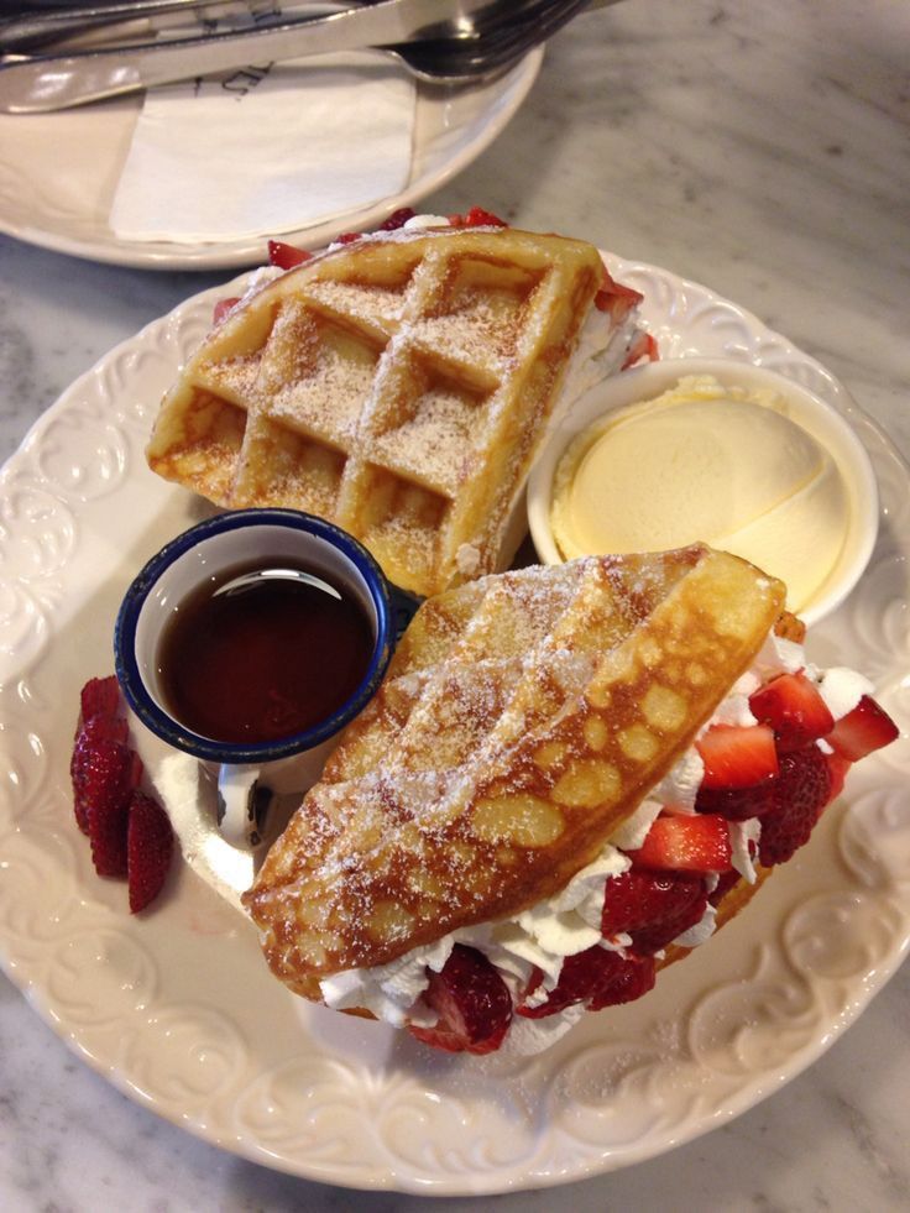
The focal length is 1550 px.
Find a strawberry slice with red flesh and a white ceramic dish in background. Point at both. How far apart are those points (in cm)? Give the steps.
Strawberry slice with red flesh: pixel (94, 733), depth ~ 39.2 cm
White ceramic dish in background: pixel (753, 382), depth ~ 40.2 cm
Difference in the image plane ~ 19.1 cm
Depth difference = 40.2 - 39.2 = 1.0 cm
Total distance = sqrt(difference in the image plane**2 + depth difference**2) = sqrt(19.1**2 + 1.0**2) = 19.1 cm
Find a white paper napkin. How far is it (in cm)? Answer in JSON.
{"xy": [266, 150], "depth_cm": 49.8}
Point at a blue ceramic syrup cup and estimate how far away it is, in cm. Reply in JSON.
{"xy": [200, 569], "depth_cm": 38.0}
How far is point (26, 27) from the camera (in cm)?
51.7
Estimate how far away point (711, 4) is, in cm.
54.5
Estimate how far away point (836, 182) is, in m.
0.507
